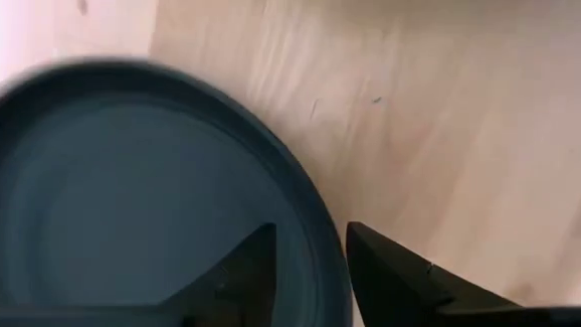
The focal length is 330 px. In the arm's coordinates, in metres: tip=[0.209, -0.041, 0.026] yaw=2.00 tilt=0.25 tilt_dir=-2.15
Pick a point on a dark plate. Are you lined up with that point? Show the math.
Dark plate: pixel (123, 171)
Spot straight below the gripper: (312, 219)
Offset right in the image ≈ -0.090 m
Offset up in the image ≈ 0.020 m
Image right, in the arm's axes = (cos(yaw), sin(yaw)) = (cos(2.00), sin(2.00)) = (-0.416, 0.909)
Image up, in the arm's axes = (-sin(yaw), cos(yaw)) = (-0.909, -0.416)
Move = offset right · image right + offset up · image up = -0.090 · (-0.416, 0.909) + 0.020 · (-0.909, -0.416) = (0.019, -0.090) m
New position = tip + move = (0.209, -0.041) + (0.019, -0.090) = (0.228, -0.131) m
Length of the move = √(0.019² + (-0.090)²) = 0.092 m
Lined up (within 0.02 m)? 0.092 ≥ 0.02, so no
